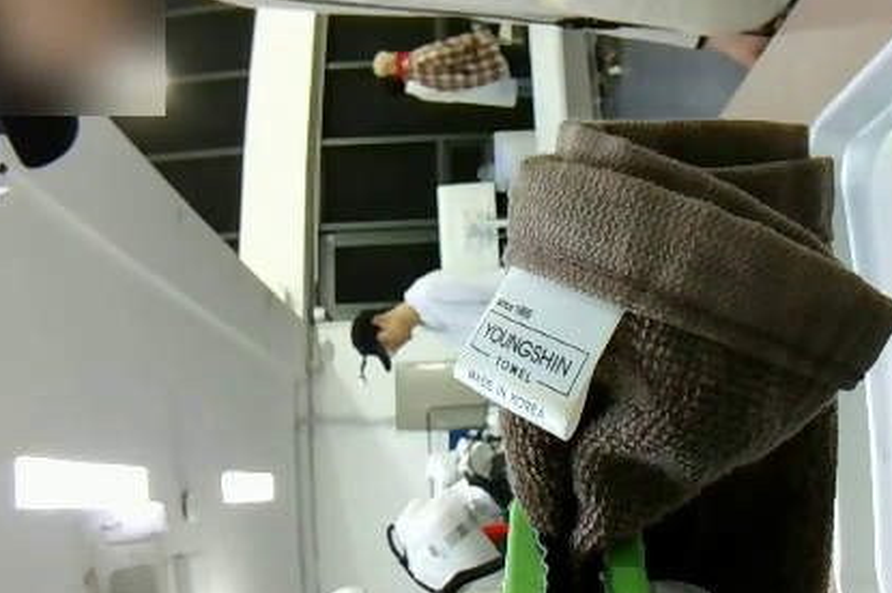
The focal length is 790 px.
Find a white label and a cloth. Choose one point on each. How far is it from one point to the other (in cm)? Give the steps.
White label: pixel (538, 340), depth: about 11.7 cm
Cloth: pixel (691, 222), depth: about 10.6 cm
Gap in the image plane: about 2.7 cm
Depth gap = 11.7 - 10.6 = 1.1 cm
Total distance = sqrt(gap in the image plane^2 + depth gap^2) = sqrt(2.7^2 + 1.1^2) = 2.9 cm
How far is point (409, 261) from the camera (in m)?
5.317
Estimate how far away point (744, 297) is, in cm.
10.5
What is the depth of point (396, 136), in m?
5.356
